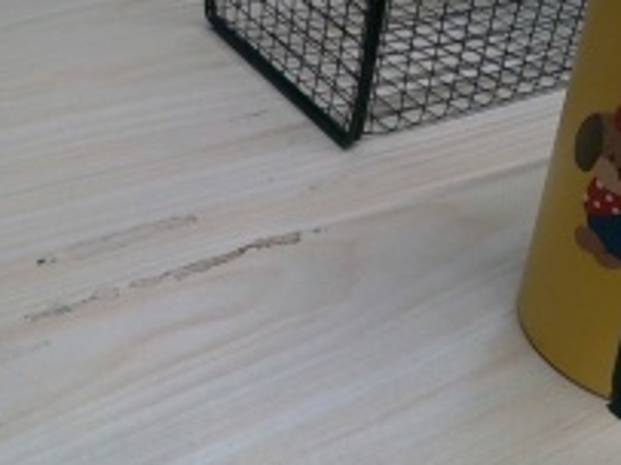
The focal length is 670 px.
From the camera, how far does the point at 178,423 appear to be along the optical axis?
0.172m

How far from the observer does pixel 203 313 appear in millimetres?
202

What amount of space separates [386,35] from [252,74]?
9.0 centimetres

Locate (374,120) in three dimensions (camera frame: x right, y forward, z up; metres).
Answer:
(0.027, 0.297, 0.049)

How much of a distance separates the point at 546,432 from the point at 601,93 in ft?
0.286

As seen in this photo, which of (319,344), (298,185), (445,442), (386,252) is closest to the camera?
(445,442)

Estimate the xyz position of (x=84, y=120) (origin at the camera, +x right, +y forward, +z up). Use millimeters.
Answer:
(-100, 283, 49)

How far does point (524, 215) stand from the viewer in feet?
0.824

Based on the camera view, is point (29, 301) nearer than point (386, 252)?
Yes

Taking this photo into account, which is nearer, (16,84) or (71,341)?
(71,341)

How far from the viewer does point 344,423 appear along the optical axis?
17.6 cm

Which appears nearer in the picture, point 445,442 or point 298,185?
point 445,442

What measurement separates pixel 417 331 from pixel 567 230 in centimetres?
5.4

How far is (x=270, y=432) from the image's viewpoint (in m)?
0.172

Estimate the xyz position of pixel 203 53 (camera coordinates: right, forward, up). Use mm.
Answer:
(-56, 341, 93)

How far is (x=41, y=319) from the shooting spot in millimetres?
195

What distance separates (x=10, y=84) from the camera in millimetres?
305

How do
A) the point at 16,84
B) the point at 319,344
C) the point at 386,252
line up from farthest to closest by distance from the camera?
1. the point at 16,84
2. the point at 386,252
3. the point at 319,344

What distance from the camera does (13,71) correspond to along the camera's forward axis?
0.314 metres

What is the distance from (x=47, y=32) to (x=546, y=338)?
0.975ft

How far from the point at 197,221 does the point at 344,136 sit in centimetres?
7.7

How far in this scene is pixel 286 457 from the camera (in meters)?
0.167

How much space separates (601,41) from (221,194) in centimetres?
14.2
